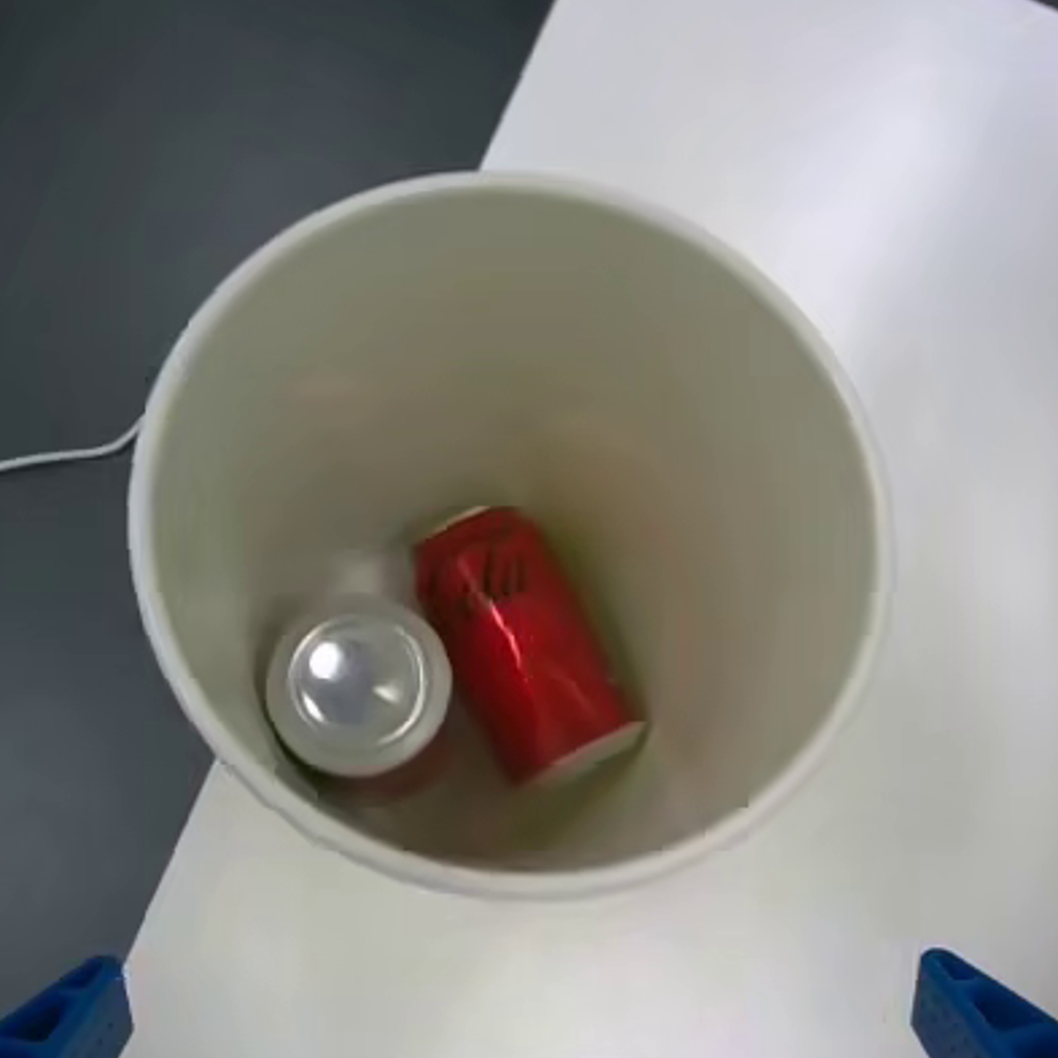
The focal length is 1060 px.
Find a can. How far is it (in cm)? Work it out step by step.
Location: (507, 620)
Opposite edges: (451, 521), (584, 771)
Apparent size = √((584 - 451)² + (771 - 521)²) = 283 px
Physical size ≈ 11.3 cm
Depth = focal length × physical size / apparent size = 1060 × 11.3 / 283 = 42.3 cm
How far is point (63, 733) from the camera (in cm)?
122.1
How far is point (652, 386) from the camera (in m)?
0.358
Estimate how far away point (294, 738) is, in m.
0.358
